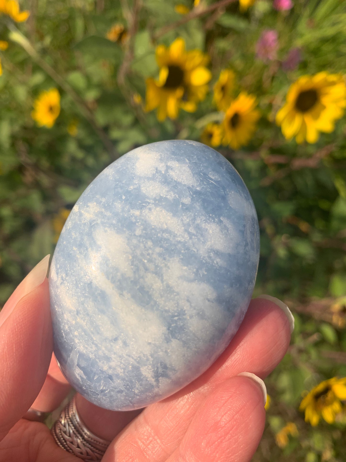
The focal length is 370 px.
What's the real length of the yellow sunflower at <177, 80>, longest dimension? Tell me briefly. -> Around 87mm long.
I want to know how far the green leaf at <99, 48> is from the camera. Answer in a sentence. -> Its depth is about 379mm.
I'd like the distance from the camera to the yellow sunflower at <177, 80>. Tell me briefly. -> About 429mm.
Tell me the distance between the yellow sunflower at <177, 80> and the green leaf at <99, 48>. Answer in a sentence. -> I'd say 96mm.
